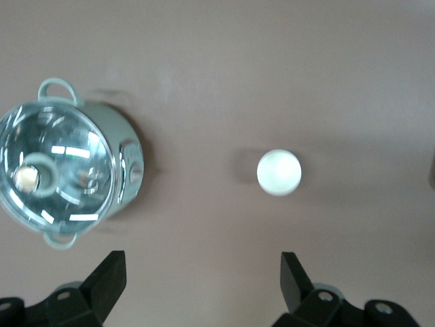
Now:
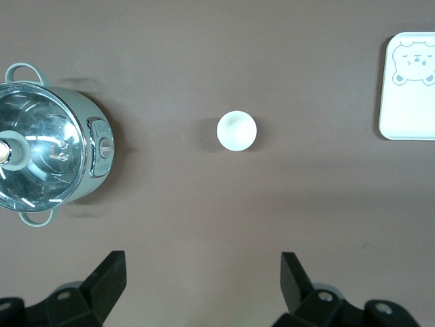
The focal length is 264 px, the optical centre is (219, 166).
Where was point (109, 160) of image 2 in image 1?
[138, 185]
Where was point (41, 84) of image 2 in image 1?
[74, 103]
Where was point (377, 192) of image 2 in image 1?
[422, 246]
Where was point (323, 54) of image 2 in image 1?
[385, 91]
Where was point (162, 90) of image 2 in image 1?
[199, 112]
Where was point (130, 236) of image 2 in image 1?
[152, 257]
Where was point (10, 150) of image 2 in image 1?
[39, 177]
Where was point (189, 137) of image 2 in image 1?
[224, 165]
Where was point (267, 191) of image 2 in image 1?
[300, 230]
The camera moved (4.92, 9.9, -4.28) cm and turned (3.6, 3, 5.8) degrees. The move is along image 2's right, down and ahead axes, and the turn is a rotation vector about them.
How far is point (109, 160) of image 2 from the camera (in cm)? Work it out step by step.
Same point in image 1: (138, 185)
Lens distortion: small
With the camera's turn undone = (138, 185) rotated by (-3.6, -3, -5.8) degrees = (125, 211)
Parallax in y = 211 - 160 = 51 px
Pixels from centre = 211 - 166 = 45 px
Depth = (focal length * move down - pixels from centre * move ahead) / parallax = (264 * 9.9 - 45 * (-4.28)) / 51 = (2613.6 - (-192.6)) / 51 = 2806.2 / 51 = 55.0 cm
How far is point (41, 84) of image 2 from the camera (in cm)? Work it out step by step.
Same point in image 1: (74, 103)
Lens distortion: small
With the camera's turn undone = (74, 103) rotated by (-3.6, -3, -5.8) degrees = (52, 134)
Parallax in y = 134 - 84 = 50 px
Pixels from centre = 134 - 166 = -32 px
Depth = (focal length * move down - pixels from centre * move ahead) / parallax = (264 * 9.9 - (-32) * (-4.28)) / 50 = (2613.6 - 136.96) / 50 = 2476.64 / 50 = 49.5 cm
